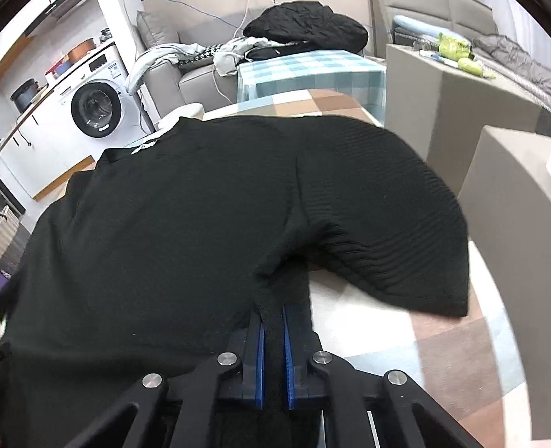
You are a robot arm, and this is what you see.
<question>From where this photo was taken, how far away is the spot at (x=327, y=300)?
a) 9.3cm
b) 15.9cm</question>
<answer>b) 15.9cm</answer>
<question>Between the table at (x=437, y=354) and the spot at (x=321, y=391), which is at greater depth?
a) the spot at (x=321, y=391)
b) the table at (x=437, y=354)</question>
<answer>b) the table at (x=437, y=354)</answer>
